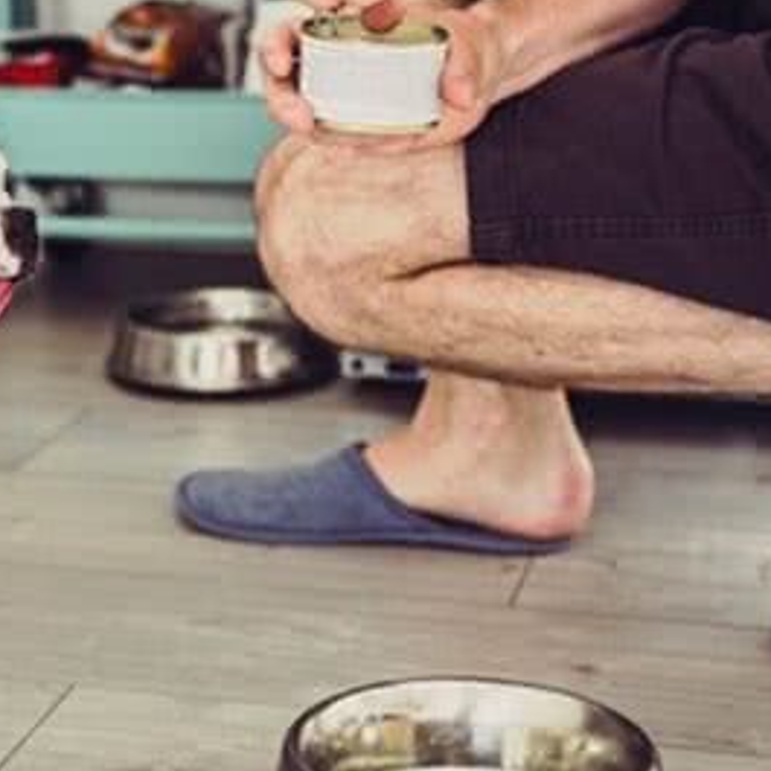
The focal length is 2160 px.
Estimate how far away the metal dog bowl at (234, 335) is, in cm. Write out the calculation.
Endpoints: (108, 350), (334, 351)
Real size ≈ 24.1 cm
Size in the image = sqrt((334 - 108)^2 + (351 - 350)^2) = 226 px
Depth = focal length * real size / size in the image = 2160 * 24.1 / 226 = 230.3 cm
